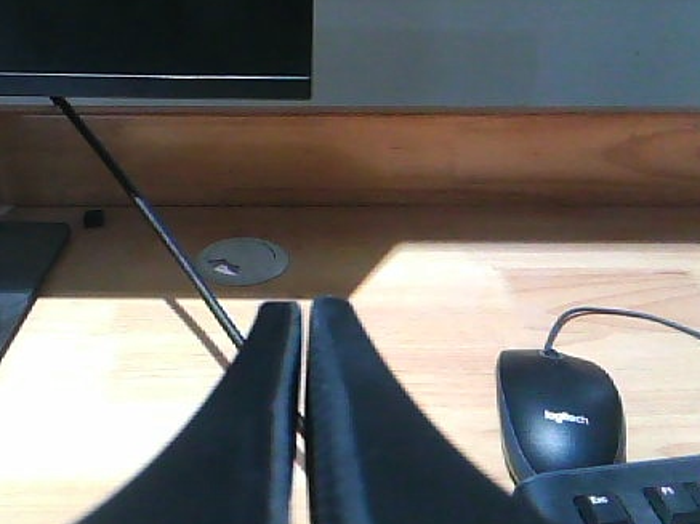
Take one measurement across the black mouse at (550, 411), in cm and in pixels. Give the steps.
Physical span ~ 6.1 cm
Endpoints: (501, 417), (620, 403)
Apparent span = sqrt((620 - 501)**2 + (417 - 403)**2) = 120 px
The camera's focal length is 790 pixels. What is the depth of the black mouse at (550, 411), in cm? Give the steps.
Depth = focal length * physical span / apparent span = 790 * 6.1 / 120 = 40.2 cm
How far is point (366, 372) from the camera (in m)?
0.094
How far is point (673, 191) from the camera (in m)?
0.668
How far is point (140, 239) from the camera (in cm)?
60.8
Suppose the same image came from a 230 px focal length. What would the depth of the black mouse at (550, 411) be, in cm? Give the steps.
Depth = focal length * physical span / apparent span = 230 * 6.1 / 120 = 11.7 cm
